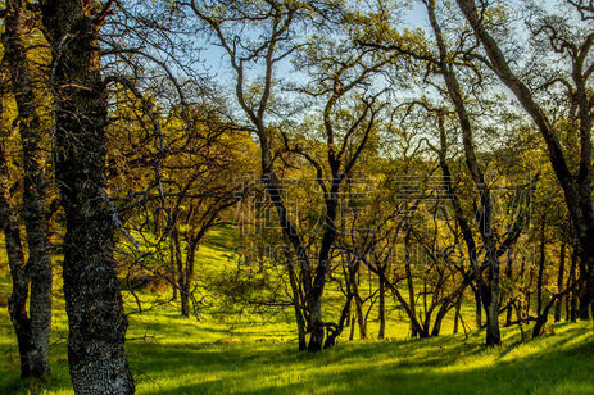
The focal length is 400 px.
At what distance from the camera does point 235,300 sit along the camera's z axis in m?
14.1

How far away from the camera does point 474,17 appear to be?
10.4m

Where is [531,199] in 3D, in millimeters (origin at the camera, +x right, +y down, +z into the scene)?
(8887, 61, 13809)

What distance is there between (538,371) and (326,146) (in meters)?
11.9

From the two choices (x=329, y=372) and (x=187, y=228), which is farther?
(x=187, y=228)

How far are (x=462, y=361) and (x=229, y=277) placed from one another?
27.6 feet

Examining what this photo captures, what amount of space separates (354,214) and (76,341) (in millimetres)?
15086

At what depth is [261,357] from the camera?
52.5 ft

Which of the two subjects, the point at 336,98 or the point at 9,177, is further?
the point at 336,98

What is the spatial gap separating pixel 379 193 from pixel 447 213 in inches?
127

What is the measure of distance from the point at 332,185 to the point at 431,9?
686cm

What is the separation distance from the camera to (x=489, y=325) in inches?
478

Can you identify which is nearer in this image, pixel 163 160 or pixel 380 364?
pixel 163 160

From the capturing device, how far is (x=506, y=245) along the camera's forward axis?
12596mm

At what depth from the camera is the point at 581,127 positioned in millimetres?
9906

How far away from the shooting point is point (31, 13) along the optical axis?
4.47 meters

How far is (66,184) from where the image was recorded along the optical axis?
4.06 m

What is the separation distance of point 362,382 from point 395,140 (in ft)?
39.0

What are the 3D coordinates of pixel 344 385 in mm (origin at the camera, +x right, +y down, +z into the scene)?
(1103, 4187, 8709)

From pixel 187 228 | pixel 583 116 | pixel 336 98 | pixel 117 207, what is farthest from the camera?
pixel 187 228

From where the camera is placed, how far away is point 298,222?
17.9 m

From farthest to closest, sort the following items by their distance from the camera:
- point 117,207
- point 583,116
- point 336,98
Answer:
point 336,98, point 583,116, point 117,207

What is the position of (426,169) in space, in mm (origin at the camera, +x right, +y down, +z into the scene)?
(5872, -1211, 17360)
